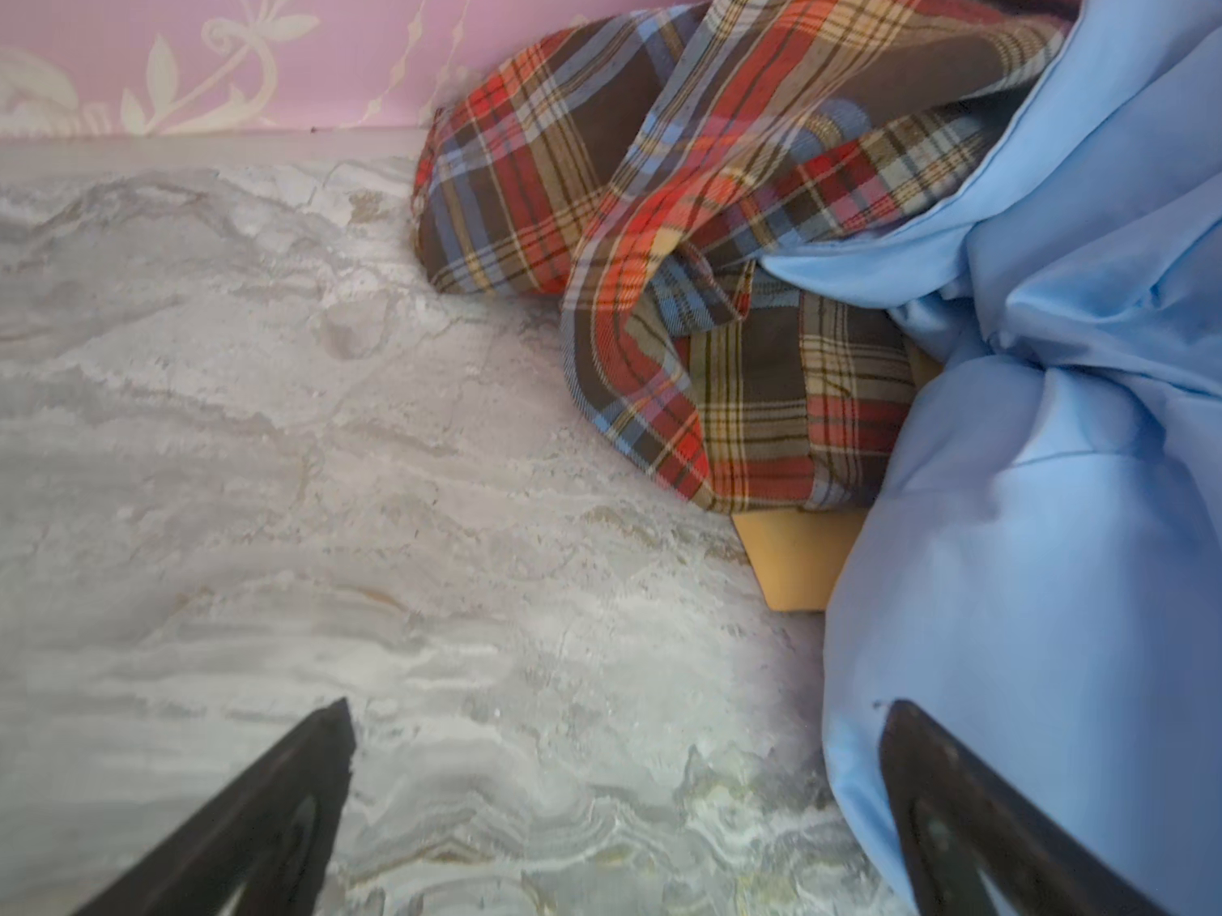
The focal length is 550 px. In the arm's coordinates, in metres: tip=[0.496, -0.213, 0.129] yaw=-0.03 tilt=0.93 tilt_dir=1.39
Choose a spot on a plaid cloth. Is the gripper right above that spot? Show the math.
Plaid cloth: at (679, 141)
Going straight down, the gripper lands at: (549, 722)
Offset right in the image: about 0.028 m
Offset up in the image: about 0.166 m
Image right, in the arm's axes = (cos(yaw), sin(yaw)) = (cos(-0.03), sin(-0.03)) = (1.000, -0.030)
Image up, in the arm's axes = (-sin(yaw), cos(yaw)) = (0.030, 1.000)
Move = offset right * image right + offset up * image up = 0.028 * (1.000, -0.030) + 0.166 * (0.030, 1.000) = (0.033, 0.165) m
Goal = tip + move = (0.496, -0.213) + (0.033, 0.165) = (0.529, -0.048) m
Distance to move = sqrt(0.033^2 + 0.165^2) = 0.168 m
Lined up (within 0.02 m)? 0.168 >= 0.02, so no
